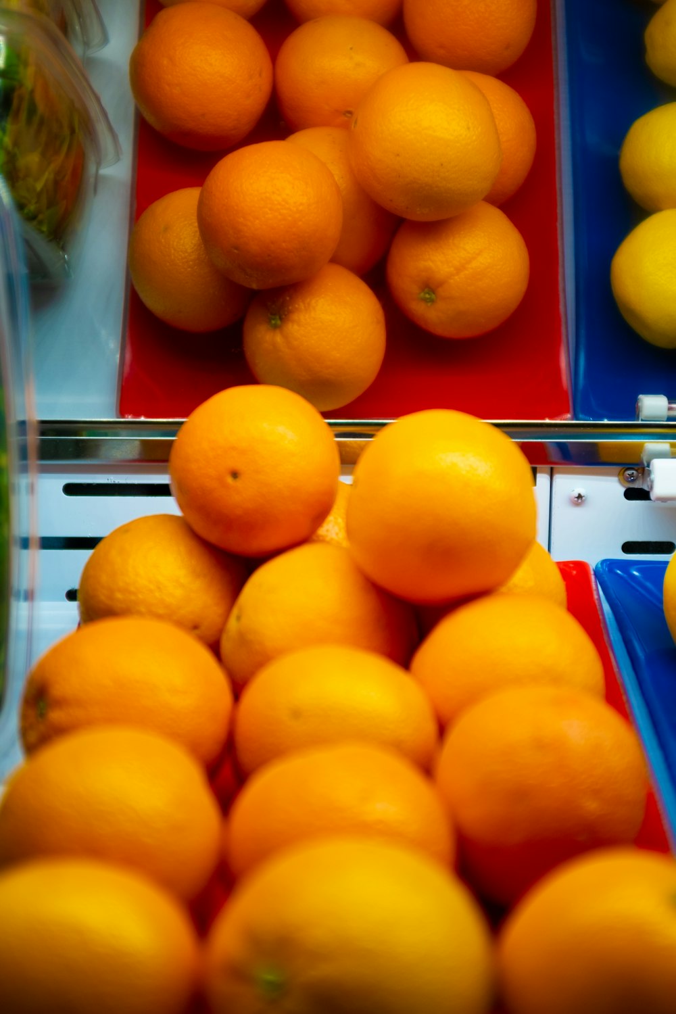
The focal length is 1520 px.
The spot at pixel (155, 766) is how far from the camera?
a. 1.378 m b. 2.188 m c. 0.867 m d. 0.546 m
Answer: d. 0.546 m
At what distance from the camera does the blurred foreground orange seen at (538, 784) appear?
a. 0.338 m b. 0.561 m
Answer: b. 0.561 m
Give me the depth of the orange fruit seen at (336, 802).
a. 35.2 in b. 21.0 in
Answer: b. 21.0 in
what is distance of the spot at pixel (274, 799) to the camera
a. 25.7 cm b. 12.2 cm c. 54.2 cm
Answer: c. 54.2 cm
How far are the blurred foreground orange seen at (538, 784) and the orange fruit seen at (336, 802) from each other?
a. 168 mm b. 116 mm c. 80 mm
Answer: c. 80 mm
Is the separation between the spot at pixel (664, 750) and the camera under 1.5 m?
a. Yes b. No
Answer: a. Yes
